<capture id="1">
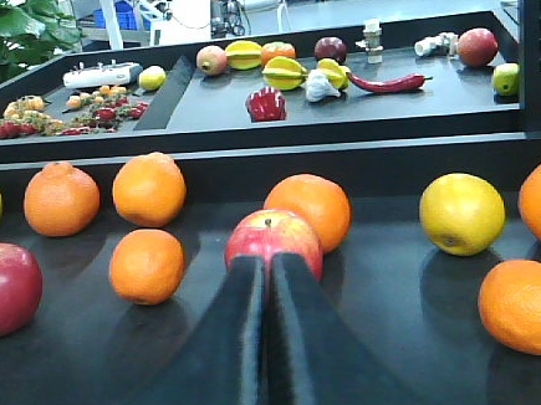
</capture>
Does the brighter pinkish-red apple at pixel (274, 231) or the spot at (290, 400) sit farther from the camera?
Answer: The brighter pinkish-red apple at pixel (274, 231).
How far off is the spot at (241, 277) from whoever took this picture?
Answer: 4.2 inches.
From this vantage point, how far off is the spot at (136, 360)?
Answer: 23.1 inches.
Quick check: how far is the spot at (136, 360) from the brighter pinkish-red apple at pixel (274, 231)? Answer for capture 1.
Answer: 6.8 inches.
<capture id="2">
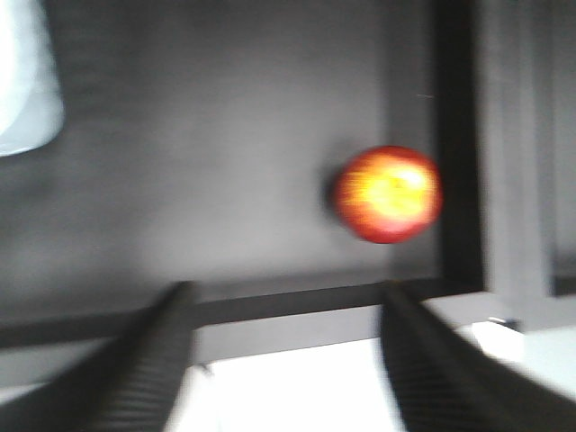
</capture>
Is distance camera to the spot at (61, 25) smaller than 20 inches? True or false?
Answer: True.
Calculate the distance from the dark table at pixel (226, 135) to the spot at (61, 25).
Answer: 5.7 inches.
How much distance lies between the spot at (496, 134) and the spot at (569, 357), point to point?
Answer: 9.5 inches.
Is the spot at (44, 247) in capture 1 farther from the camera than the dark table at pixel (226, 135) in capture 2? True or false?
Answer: True.
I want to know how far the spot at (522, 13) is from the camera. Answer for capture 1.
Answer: 28.7 inches.
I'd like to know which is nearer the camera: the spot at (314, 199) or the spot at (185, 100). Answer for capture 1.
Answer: The spot at (314, 199).
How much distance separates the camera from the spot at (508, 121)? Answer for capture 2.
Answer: 12.6 inches.
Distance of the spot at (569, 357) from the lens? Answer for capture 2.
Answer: 16.4 inches.
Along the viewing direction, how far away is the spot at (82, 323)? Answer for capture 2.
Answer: 13.0 inches.
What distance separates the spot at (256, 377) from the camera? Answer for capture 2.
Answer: 14.3 inches.
